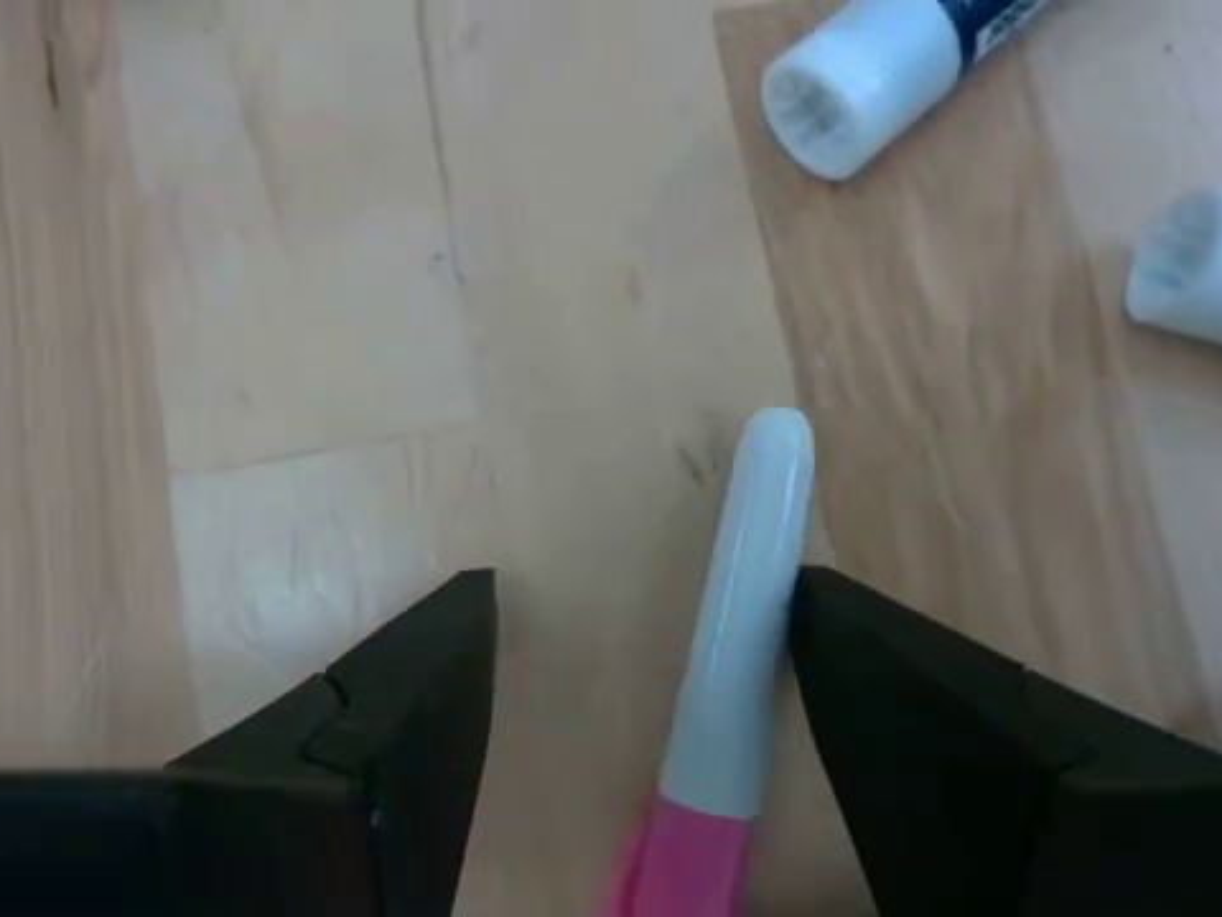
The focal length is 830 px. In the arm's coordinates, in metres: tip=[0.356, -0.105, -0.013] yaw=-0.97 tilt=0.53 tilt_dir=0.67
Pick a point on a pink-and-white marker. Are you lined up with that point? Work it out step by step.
Pink-and-white marker: at (686, 857)
Going straight down, the gripper lands at: (652, 610)
Offset right in the image ≈ 0.003 m
Offset up in the image ≈ -0.029 m
Image right, in the arm's axes = (cos(yaw), sin(yaw)) = (cos(-0.97), sin(-0.97)) = (0.565, -0.825)
Image up, in the arm's axes = (-sin(yaw), cos(yaw)) = (0.825, 0.565)
Move = offset right * image right + offset up * image up = 0.003 * (0.565, -0.825) + (-0.029) * (0.825, 0.565) = (-0.022, -0.019) m
Goal = tip + move = (0.356, -0.105) + (-0.022, -0.019) = (0.334, -0.124) m
Distance to move = sqrt((-0.022)^2 + (-0.019)^2) = 0.029 m
Lined up (within 0.02 m)? 0.029 >= 0.02, so no
